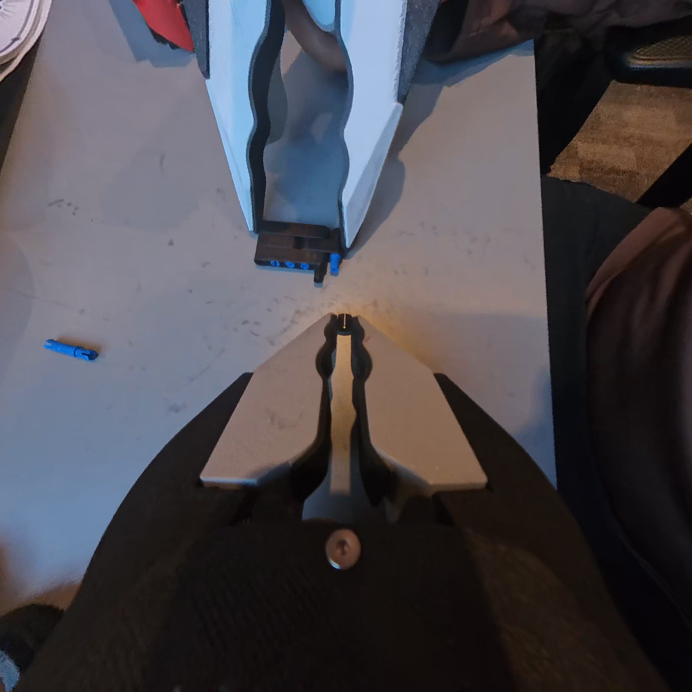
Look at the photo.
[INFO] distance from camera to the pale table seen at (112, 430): 139 millimeters
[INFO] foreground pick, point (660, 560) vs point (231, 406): point (231, 406)
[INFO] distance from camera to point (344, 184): 136 millimeters
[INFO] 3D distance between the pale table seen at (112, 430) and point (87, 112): 201 millimeters
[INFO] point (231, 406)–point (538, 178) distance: 217 millimeters
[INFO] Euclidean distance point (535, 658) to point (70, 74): 338 millimeters
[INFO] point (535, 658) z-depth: 39 millimeters
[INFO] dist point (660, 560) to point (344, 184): 311 millimeters
